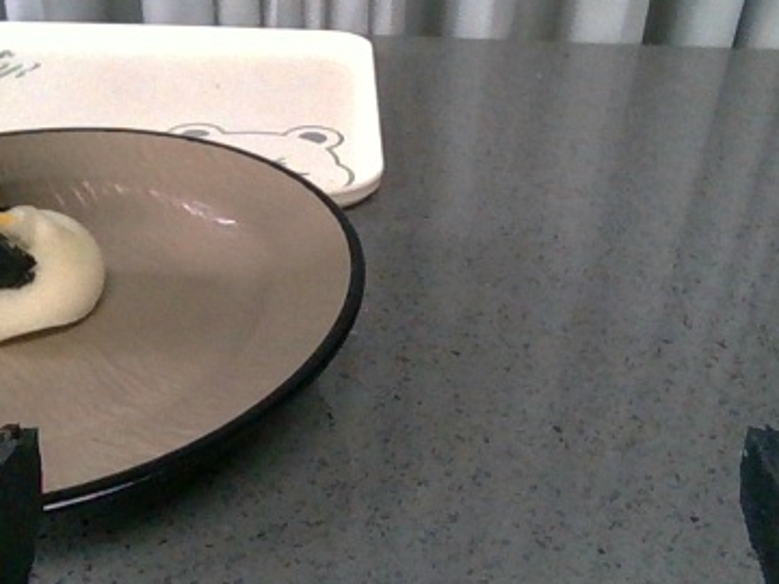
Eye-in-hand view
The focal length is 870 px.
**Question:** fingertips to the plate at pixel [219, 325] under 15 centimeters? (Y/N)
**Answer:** N

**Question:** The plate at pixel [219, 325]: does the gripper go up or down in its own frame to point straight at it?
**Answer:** down

